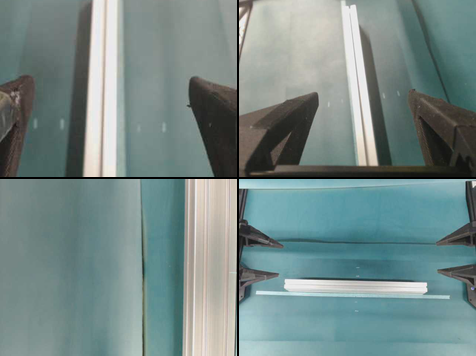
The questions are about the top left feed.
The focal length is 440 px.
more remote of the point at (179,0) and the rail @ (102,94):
point at (179,0)
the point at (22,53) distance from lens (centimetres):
53.7
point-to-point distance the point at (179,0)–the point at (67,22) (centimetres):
16.3
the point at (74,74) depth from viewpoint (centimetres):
52.7
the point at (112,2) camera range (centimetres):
54.8
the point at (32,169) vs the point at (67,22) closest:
point at (32,169)
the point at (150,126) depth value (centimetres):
49.4
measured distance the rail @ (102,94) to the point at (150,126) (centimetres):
6.9
